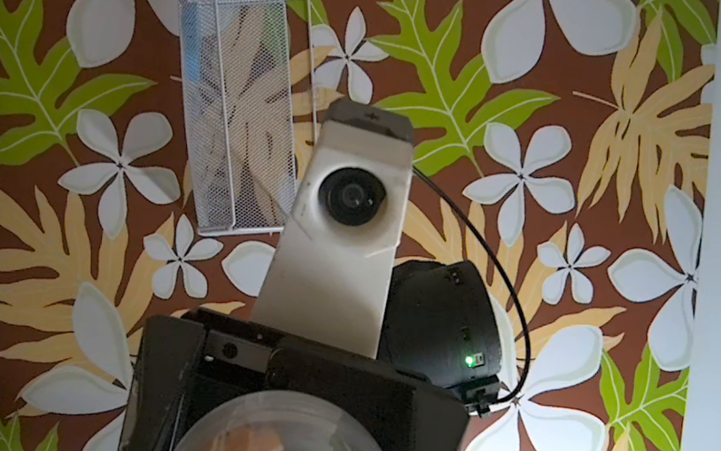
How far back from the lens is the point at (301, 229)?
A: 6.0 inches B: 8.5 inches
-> B
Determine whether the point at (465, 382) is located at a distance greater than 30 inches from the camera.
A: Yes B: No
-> B
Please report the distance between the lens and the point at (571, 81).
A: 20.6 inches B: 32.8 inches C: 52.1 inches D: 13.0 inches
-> B
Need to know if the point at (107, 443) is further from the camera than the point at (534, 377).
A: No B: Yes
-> A
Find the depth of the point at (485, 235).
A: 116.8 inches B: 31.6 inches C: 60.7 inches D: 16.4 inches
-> B
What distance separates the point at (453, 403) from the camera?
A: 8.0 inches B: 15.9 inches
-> A
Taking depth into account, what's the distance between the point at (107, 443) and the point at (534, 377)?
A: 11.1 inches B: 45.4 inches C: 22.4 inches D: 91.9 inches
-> C
